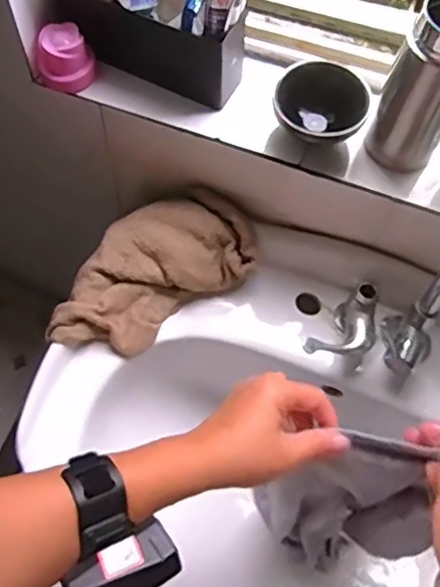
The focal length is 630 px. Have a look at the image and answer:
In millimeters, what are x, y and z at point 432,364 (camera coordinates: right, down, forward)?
(206, 61, 677)

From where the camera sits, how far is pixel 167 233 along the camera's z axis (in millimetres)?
662

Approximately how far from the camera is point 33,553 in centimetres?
42.9

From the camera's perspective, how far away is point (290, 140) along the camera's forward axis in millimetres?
577

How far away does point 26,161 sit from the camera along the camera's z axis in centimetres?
141.6

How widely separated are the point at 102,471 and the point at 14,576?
0.078m

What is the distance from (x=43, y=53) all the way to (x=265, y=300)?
14.05 inches

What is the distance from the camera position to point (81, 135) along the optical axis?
1430mm

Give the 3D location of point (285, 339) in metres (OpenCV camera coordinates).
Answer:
(0.070, 0.044, 0.728)

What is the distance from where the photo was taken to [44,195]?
4.912 feet

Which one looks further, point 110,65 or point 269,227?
point 269,227

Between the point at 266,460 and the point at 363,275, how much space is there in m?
0.248

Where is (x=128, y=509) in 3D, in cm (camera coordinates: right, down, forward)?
(-6.4, 14.0, 46.3)

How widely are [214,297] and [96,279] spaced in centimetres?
13.5

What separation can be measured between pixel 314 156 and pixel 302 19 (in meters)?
0.179

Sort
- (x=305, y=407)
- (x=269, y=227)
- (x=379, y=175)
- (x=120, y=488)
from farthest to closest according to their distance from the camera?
(x=269, y=227) > (x=379, y=175) > (x=305, y=407) > (x=120, y=488)

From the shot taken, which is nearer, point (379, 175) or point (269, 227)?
point (379, 175)

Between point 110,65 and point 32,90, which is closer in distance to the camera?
point 110,65

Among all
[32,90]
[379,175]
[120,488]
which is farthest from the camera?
[32,90]

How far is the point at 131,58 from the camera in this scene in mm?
622

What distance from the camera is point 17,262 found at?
1.549 metres

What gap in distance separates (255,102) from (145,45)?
0.424 feet

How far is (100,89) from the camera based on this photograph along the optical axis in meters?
0.619
